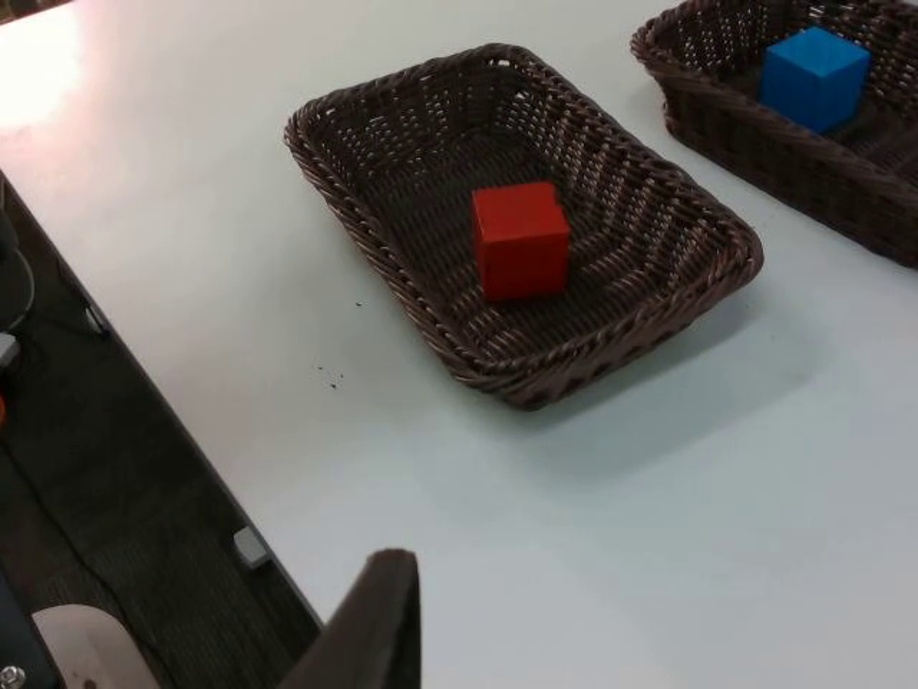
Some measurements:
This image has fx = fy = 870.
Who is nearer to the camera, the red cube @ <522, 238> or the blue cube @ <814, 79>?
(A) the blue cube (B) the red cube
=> B
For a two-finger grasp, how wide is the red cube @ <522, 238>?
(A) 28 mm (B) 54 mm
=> B
